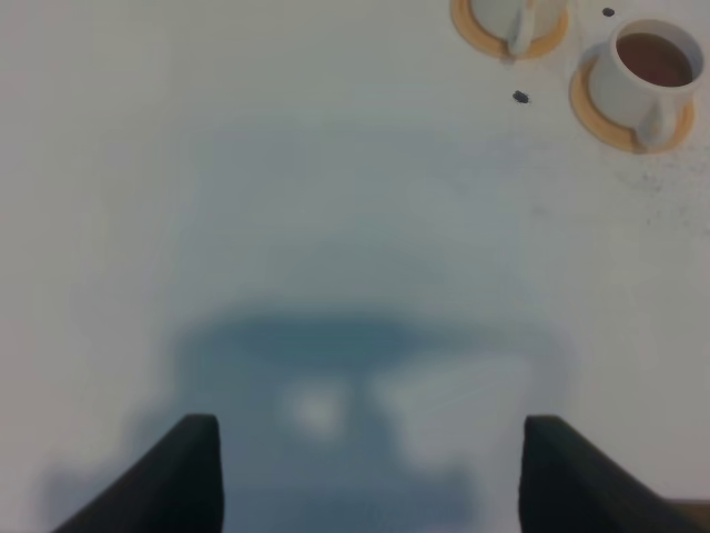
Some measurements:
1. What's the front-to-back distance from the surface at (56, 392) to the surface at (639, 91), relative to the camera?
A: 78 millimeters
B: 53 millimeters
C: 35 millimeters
B
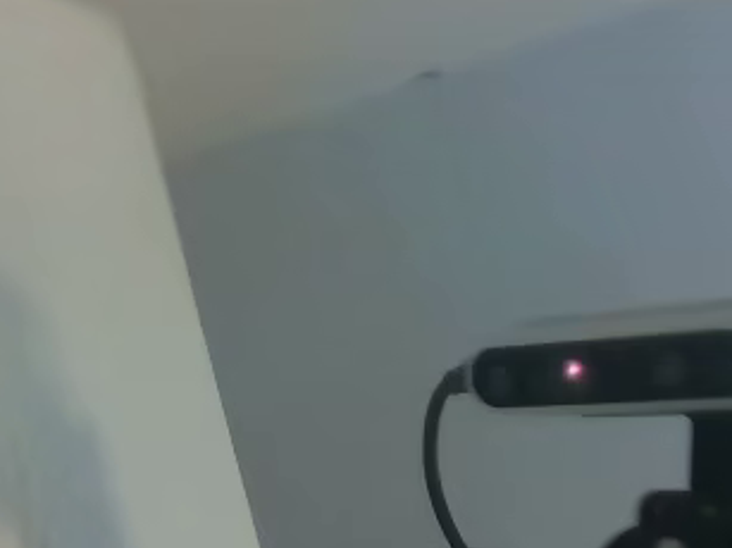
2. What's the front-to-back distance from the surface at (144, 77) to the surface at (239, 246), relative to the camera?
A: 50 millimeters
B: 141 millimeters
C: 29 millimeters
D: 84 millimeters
B
